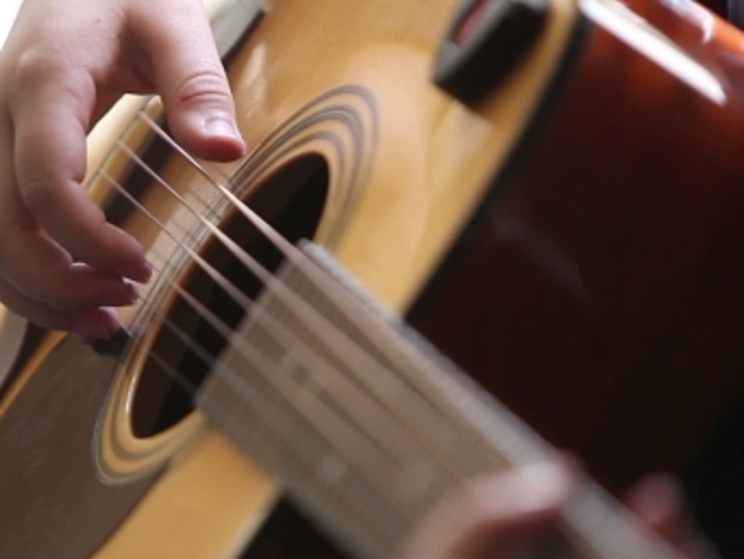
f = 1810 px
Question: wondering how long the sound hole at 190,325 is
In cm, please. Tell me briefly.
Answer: The true length of the sound hole at 190,325, not its pixel size, is 9.8 cm.

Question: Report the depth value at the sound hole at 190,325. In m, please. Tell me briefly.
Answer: The range from the camera to the sound hole at 190,325 is 0.538 m.

